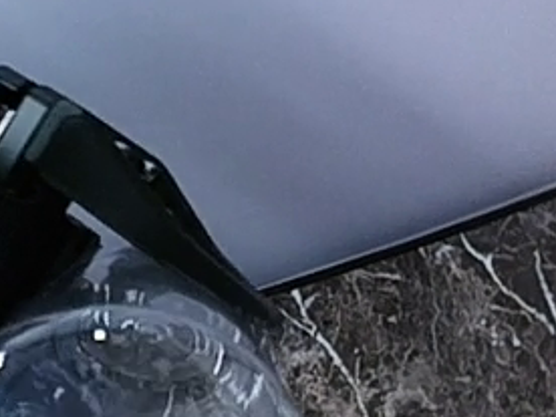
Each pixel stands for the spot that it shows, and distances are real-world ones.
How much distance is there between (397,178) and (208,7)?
0.806ft

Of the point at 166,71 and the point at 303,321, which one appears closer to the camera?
the point at 166,71

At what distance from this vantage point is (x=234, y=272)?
0.610 feet

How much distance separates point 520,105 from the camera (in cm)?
61.1

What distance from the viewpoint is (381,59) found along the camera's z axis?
0.54 m

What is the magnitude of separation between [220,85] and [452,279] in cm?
25.9

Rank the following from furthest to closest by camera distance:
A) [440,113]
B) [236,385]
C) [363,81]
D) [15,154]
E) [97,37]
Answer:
[440,113] > [363,81] > [97,37] > [15,154] > [236,385]

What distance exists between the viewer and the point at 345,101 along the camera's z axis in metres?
0.56

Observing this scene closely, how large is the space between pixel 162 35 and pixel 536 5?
319 mm

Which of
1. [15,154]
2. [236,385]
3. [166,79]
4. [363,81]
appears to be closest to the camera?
[236,385]

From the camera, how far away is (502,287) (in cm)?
57.0

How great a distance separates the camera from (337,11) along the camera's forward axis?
503 mm

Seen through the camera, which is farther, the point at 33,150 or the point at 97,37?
the point at 97,37

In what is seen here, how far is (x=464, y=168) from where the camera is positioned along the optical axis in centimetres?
64.0

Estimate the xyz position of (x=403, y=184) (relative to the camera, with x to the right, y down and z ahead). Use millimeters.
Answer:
(116, -21, 630)

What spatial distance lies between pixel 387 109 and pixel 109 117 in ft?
0.75

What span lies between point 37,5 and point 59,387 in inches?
15.75

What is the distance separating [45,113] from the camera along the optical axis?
0.17 m

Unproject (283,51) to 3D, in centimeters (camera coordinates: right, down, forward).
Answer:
(0.5, -11.8, 51.2)

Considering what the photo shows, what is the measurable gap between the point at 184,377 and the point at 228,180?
476mm

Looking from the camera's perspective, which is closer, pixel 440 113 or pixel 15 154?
pixel 15 154

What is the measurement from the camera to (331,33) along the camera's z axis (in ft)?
1.68

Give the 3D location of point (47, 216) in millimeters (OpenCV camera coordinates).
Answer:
(-63, 3, 182)
